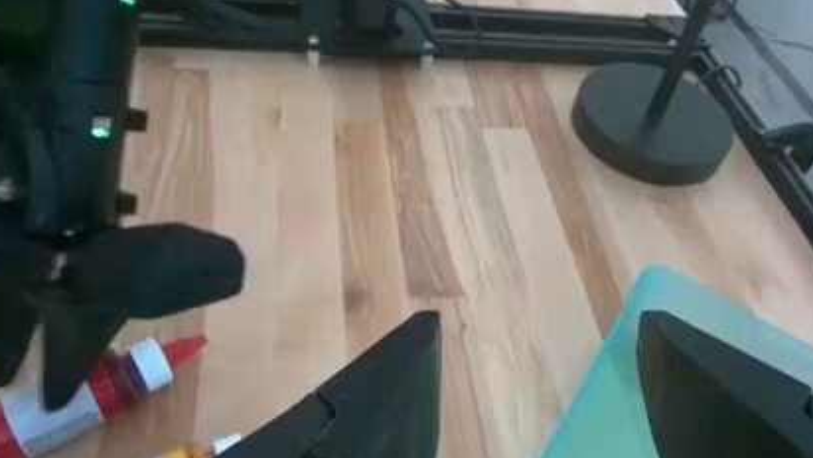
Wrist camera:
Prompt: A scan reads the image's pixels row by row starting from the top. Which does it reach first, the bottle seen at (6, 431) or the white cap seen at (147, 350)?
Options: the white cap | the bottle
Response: the white cap

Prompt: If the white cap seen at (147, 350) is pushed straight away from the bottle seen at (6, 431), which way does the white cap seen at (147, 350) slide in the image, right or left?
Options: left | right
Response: right

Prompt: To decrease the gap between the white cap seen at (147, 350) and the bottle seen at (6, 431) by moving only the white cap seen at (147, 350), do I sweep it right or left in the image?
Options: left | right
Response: left

